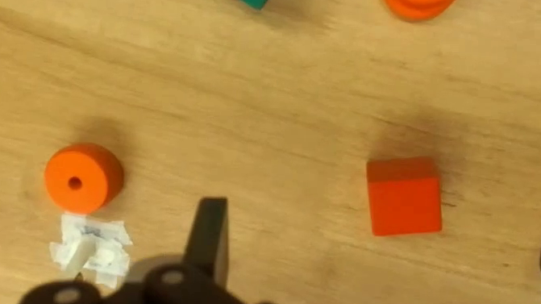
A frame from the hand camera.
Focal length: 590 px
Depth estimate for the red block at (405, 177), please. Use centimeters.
approx. 27.6 centimeters
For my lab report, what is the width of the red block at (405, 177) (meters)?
approx. 0.032 meters
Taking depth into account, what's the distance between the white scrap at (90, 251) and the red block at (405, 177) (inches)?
approx. 7.1 inches
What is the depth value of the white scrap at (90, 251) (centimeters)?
approx. 33.5 centimeters
